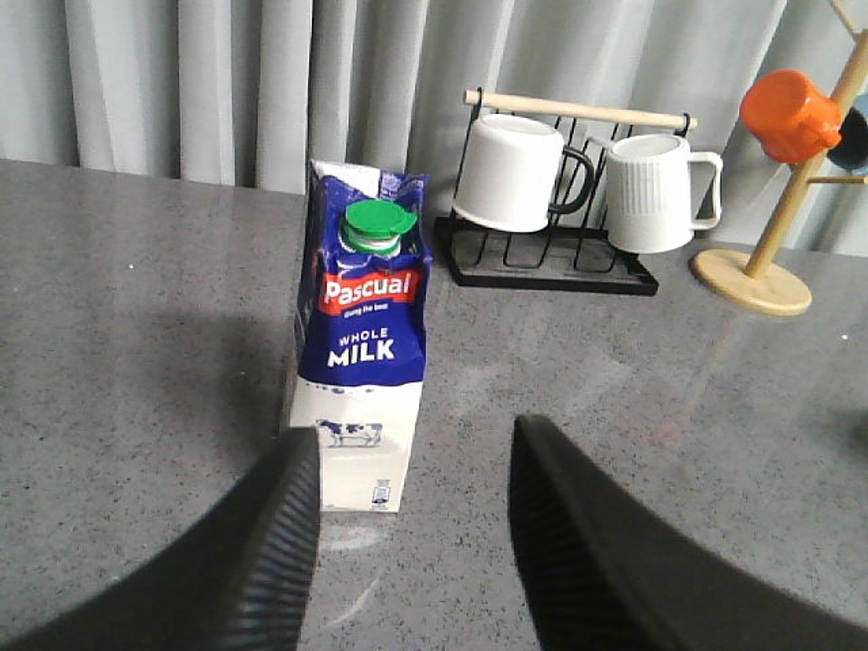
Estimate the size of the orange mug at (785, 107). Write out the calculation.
Actual size: about 9.1 cm
Edges: (763, 76), (818, 152)
Size in the image = sqrt((818 - 763)^2 + (152 - 76)^2) = 94 px
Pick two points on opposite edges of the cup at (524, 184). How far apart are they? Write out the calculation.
Actual size: about 10.4 cm
Edges: (514, 230), (539, 122)
Size in the image = sqrt((539 - 514)^2 + (230 - 122)^2) = 111 px
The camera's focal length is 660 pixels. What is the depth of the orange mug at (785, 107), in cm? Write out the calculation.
Depth = focal length * actual size / size in the image = 660 * 9.1 / 94 = 63.9 cm
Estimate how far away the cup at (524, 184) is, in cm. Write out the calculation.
Depth = focal length * actual size / size in the image = 660 * 10.4 / 111 = 61.8 cm
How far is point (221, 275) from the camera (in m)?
0.608
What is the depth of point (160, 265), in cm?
60.5
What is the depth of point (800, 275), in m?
0.827
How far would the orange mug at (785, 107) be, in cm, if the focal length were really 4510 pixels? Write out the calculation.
Depth = focal length * actual size / size in the image = 4510 * 9.1 / 94 = 436.6 cm
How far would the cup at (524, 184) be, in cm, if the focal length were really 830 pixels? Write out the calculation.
Depth = focal length * actual size / size in the image = 830 * 10.4 / 111 = 77.8 cm
